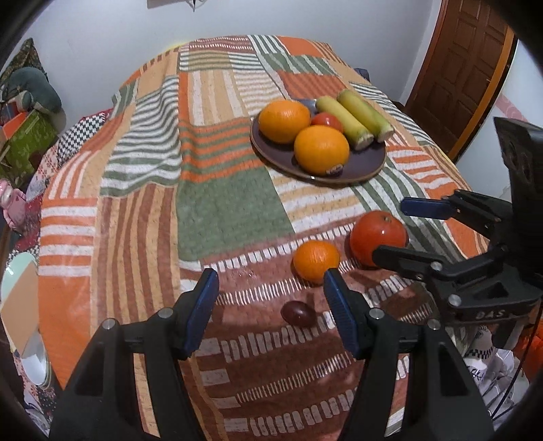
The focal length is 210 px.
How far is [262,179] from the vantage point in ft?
0.753

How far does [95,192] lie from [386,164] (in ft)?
1.294

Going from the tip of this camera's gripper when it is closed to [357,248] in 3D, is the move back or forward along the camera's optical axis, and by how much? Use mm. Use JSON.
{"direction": "forward", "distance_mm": 31}

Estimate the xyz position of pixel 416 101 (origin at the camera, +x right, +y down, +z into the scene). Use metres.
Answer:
(1.498, -1.211, 1.509)

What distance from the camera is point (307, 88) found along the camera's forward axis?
37.4 centimetres

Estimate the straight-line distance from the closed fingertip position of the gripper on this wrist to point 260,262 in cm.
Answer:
4.5

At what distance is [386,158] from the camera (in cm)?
24.5

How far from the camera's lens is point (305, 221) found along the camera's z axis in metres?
0.199

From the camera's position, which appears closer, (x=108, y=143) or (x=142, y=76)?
(x=108, y=143)

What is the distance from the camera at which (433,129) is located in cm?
144.9

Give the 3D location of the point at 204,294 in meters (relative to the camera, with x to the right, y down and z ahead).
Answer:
(-0.033, 0.037, 0.094)

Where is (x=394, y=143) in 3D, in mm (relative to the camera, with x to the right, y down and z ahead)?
(208, -128, 292)

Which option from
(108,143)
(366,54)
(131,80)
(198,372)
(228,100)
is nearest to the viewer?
(198,372)

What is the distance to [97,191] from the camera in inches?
7.57

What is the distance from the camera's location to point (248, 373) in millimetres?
119

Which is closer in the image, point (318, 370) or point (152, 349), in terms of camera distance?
point (152, 349)

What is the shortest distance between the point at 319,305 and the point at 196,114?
0.322m

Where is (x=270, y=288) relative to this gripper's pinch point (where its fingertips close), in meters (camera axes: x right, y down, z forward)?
(-0.001, 0.021, 0.032)

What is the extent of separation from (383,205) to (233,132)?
0.724 feet

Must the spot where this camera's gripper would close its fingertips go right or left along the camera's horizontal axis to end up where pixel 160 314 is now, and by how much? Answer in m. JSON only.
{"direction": "left", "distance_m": 0.047}

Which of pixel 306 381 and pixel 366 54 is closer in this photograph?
pixel 306 381

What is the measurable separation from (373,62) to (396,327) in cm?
202.1

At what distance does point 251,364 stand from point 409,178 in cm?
28.0

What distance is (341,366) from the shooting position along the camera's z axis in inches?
4.72

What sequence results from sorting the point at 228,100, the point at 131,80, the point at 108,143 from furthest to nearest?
the point at 131,80 → the point at 228,100 → the point at 108,143

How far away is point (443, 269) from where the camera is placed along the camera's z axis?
0.283ft

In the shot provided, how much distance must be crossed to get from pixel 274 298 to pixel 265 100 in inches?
12.85
